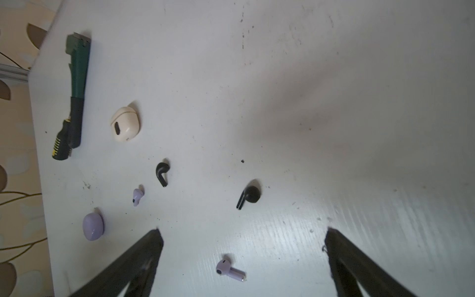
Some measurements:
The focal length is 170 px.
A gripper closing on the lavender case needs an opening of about 4.3 cm.
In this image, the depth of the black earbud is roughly 16.6 cm.
